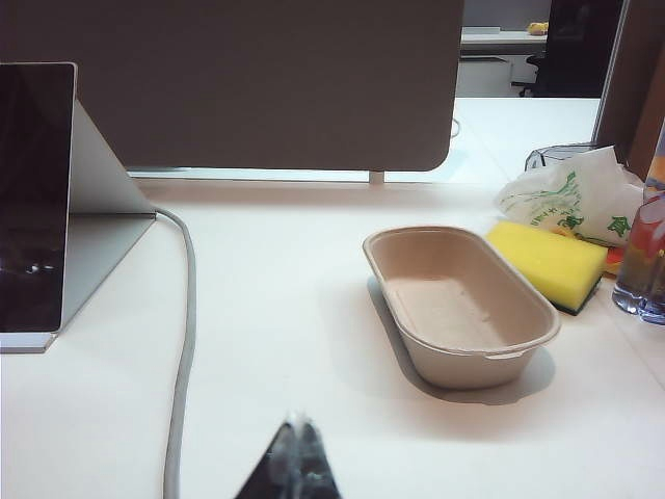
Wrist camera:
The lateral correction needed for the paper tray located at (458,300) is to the right.
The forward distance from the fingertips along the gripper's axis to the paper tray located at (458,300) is 10.8 inches.
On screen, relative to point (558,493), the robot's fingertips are higher.
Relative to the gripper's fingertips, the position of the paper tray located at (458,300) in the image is higher.
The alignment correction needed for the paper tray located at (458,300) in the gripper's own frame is 4.3 inches right and 7.0 inches down.
